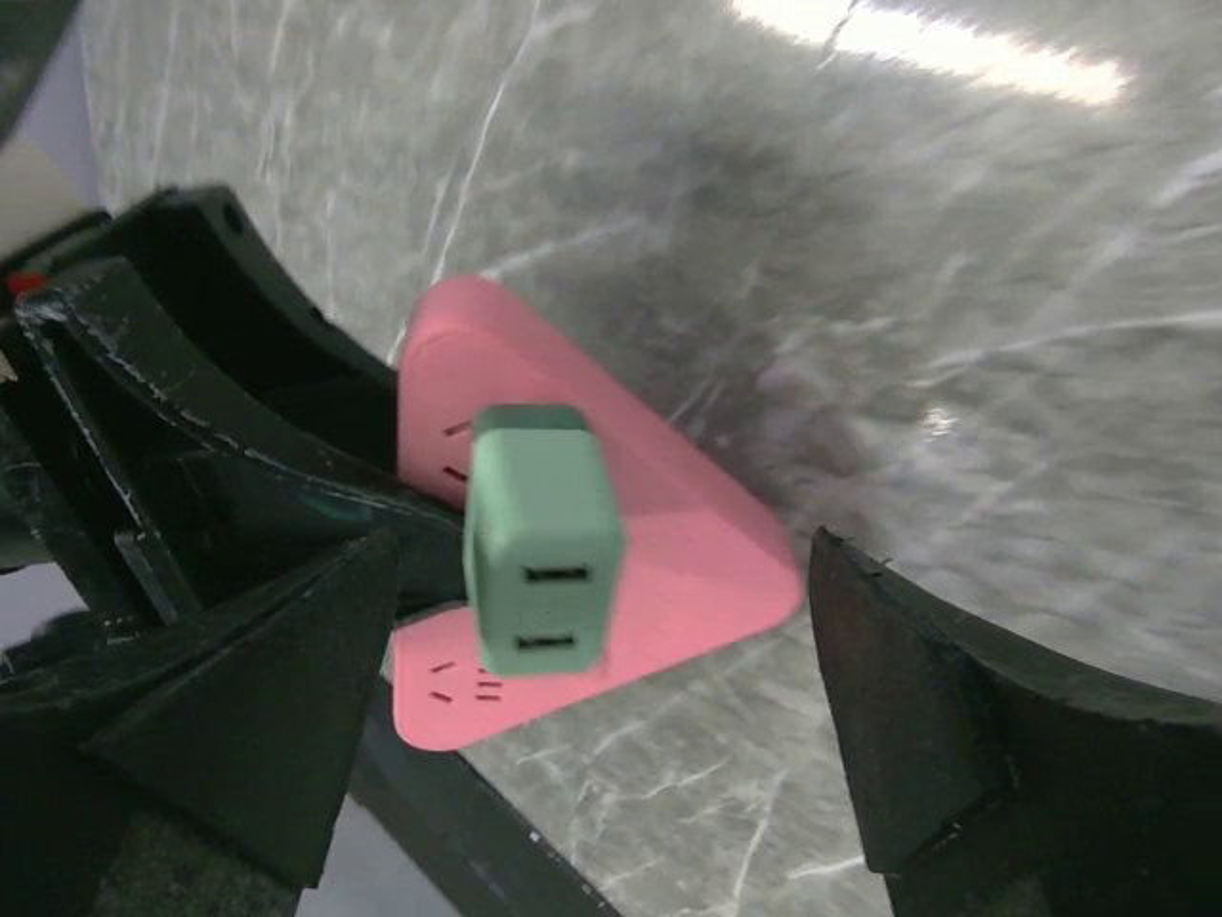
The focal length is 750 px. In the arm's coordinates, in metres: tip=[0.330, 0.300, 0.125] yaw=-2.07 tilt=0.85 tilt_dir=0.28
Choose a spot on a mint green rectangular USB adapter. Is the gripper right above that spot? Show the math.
Mint green rectangular USB adapter: pixel (545, 526)
Where the gripper would land: (598, 548)
Gap right in the picture ≈ 0.002 m
Gap up in the picture ≈ 0.010 m
Picture right, in the arm's axes = (cos(yaw), sin(yaw)) = (cos(-2.07), sin(-2.07)) = (-0.479, -0.878)
Picture up, in the arm's axes = (-sin(yaw), cos(yaw)) = (0.878, -0.479)
Move = gap right × picture right + gap up × picture up = 0.002 × (-0.479, -0.878) + 0.010 × (0.878, -0.479) = (0.008, -0.007) m
New position = tip + move = (0.330, 0.300) + (0.008, -0.007) = (0.338, 0.293) m
Length of the move = √(0.008² + (-0.007)²) = 0.011 m
Lined up (within 0.02 m)? 0.011 < 0.02, so yes
